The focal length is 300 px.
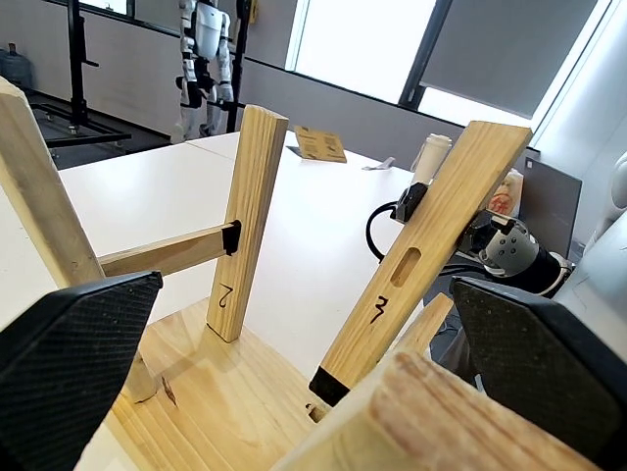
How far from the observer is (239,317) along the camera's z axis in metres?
0.300

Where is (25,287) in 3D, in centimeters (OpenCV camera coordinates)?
(-30.3, 3.3, 31.1)

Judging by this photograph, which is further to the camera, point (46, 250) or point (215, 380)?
point (215, 380)

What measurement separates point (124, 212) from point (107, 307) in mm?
482

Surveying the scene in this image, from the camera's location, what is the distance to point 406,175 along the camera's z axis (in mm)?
1209

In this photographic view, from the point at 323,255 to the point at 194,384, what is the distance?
0.315 metres

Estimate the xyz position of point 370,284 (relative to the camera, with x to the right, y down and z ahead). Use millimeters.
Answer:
(45, 21, 232)

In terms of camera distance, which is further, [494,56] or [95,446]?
[494,56]

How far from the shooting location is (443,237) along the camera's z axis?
0.672ft

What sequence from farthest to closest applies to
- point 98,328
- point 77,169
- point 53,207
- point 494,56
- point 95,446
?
point 494,56, point 77,169, point 95,446, point 53,207, point 98,328

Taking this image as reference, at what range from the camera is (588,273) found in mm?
194

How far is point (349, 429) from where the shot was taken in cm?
6.1

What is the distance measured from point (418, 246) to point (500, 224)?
7.3 centimetres

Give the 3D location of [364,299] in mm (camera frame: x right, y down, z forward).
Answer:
(41, 34, 232)

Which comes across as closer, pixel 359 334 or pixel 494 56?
pixel 359 334

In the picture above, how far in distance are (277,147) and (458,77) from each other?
233.8 centimetres

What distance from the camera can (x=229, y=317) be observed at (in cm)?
29.3

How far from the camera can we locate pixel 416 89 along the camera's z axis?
2147 millimetres

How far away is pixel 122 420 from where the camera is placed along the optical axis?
8.89 inches

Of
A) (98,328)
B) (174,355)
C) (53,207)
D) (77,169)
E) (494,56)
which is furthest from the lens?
(494,56)

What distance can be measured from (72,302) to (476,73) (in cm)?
254.0

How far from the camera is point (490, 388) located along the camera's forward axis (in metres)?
0.076

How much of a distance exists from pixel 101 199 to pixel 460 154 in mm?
528
